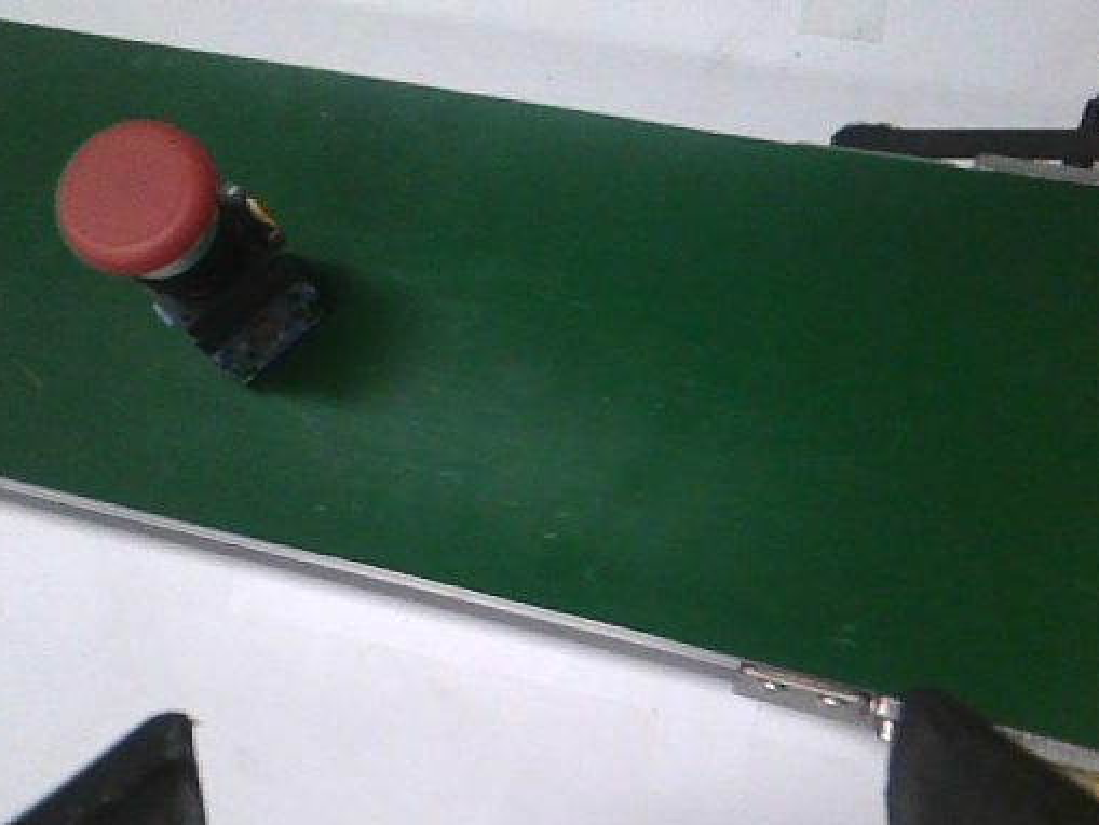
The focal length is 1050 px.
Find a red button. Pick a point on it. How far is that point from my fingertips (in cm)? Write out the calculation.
Where the fingertips would meet: at (556, 782), depth ≈ 11.7 cm
Red button: at (139, 184), depth ≈ 24.3 cm
Forward = object depth − fingertip depth = 24.3 − 11.7 = 12.6 cm
Right of the fingertips ≈ -9.5 cm
Down from the fingertips ≈ -10.3 cm
Total distance = √(forward² + right² + down²) = √(12.6² + (-9.5)² + (-10.3)²) = 18.8 cm
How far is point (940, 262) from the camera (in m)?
0.290
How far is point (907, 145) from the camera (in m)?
0.317
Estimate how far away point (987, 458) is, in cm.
27.6
